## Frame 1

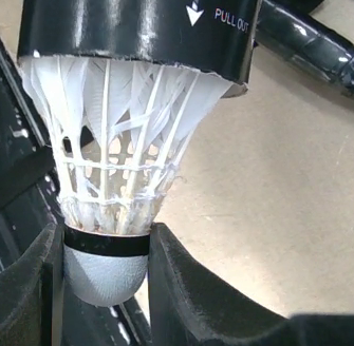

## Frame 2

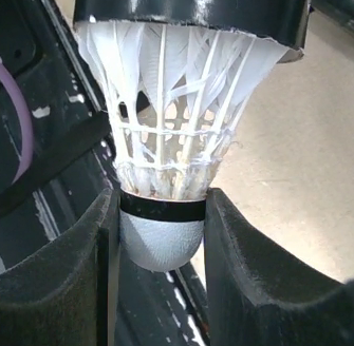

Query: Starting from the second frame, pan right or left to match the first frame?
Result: right
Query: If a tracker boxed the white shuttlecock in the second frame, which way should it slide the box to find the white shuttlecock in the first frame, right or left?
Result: left
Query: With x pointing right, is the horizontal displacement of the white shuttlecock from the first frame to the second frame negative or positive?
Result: positive
